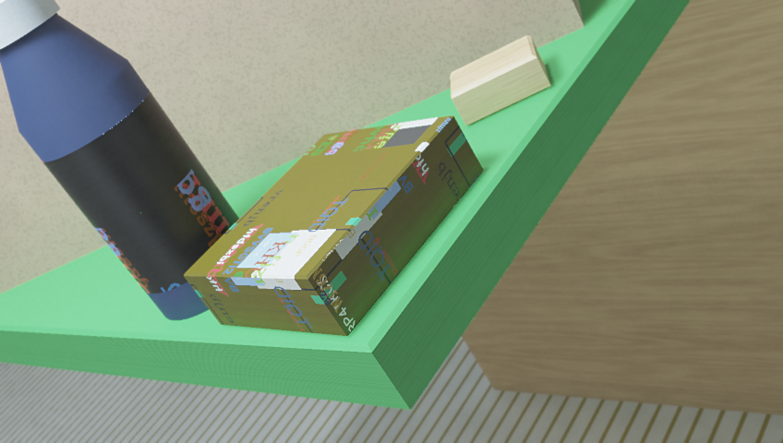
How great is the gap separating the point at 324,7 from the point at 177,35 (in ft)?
0.235

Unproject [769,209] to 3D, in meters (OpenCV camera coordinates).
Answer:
(0.408, -0.013, 1.033)

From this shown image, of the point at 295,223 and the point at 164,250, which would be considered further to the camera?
the point at 164,250

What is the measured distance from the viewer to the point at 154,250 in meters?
0.368

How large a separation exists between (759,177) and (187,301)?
793 millimetres

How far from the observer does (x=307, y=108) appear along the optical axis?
46.0 cm

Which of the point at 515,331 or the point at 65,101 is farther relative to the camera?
the point at 515,331

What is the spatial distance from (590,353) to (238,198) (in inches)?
38.89

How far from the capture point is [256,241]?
343 mm

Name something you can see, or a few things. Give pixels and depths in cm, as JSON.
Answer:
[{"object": "bottle", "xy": [112, 150], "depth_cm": 35.0}, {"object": "block", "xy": [499, 80], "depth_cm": 38.8}]

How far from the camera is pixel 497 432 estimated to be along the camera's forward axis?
1.483m

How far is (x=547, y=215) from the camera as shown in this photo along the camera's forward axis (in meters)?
1.228

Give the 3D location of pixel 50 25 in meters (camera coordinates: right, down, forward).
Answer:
(-0.123, -0.071, 0.344)

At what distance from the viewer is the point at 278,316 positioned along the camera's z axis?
0.329m

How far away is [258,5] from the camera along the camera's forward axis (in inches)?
17.13

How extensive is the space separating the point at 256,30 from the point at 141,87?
0.093m

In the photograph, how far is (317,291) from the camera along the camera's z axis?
0.302m
